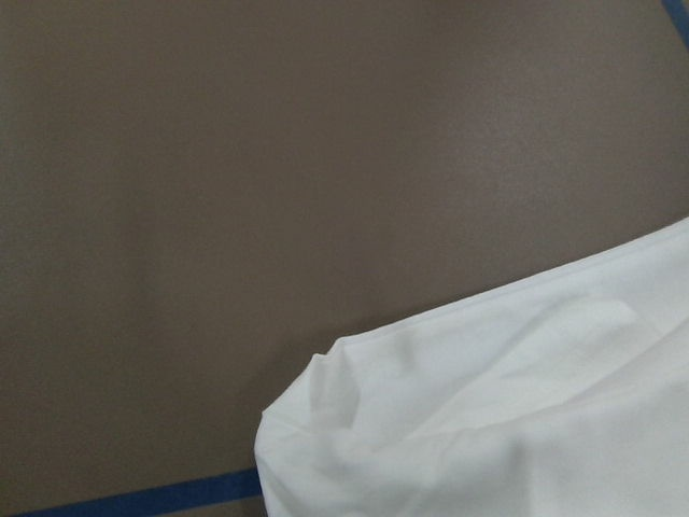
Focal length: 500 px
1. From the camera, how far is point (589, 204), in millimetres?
223 millimetres
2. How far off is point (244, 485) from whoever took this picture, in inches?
7.5 inches
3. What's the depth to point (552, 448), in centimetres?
18.3 centimetres
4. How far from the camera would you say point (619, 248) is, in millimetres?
214 millimetres
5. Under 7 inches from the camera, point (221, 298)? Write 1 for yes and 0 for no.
0
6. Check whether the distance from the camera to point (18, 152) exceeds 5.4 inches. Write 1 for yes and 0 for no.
1
